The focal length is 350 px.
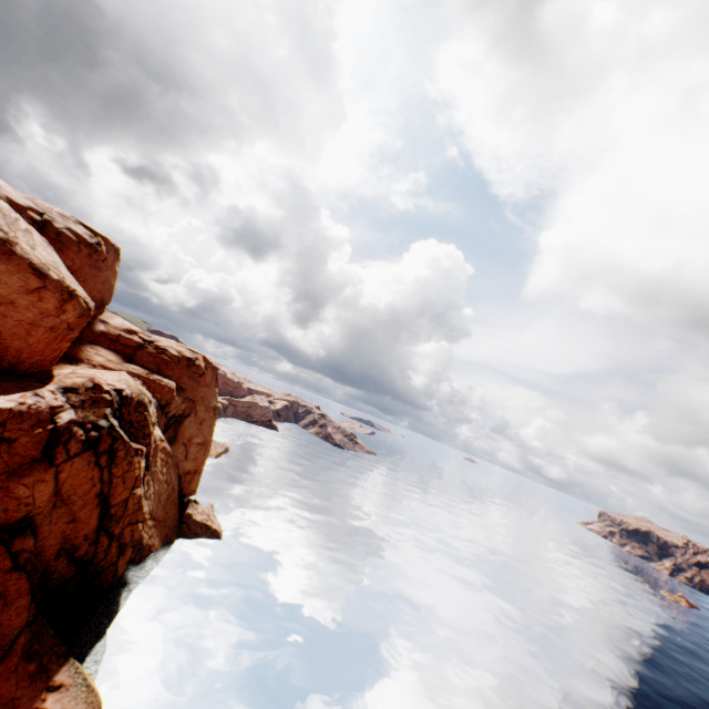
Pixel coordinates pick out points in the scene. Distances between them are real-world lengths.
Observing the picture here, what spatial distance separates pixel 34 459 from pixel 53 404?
12.0 feet

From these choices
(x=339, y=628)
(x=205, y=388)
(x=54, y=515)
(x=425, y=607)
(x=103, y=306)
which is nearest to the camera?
(x=54, y=515)

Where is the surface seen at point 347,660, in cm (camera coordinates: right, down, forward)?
(-63, 2696, 3120)

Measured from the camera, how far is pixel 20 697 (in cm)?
1830

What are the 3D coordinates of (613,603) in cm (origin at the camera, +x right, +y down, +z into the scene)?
(5518, 5306, 7562)

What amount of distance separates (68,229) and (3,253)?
1011 centimetres

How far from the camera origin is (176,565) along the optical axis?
115 ft

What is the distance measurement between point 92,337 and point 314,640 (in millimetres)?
39286

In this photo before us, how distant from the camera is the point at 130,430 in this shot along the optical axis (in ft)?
98.8

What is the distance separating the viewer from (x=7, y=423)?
21.1 meters

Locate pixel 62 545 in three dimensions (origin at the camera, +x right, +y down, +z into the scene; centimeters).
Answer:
(-2016, 1320, 2448)

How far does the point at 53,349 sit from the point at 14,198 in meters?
13.7

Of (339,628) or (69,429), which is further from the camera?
(339,628)

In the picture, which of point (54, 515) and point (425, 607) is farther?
point (425, 607)

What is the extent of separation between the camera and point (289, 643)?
3070 cm

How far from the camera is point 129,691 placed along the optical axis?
71.9 ft

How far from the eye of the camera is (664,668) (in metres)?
53.6

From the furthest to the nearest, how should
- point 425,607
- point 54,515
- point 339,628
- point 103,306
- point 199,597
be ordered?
1. point 425,607
2. point 103,306
3. point 339,628
4. point 199,597
5. point 54,515

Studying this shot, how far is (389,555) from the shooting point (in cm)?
5656

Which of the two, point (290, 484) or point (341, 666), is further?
point (290, 484)

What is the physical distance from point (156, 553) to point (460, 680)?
105ft

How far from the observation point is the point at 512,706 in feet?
109

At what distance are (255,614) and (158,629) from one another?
8520 millimetres
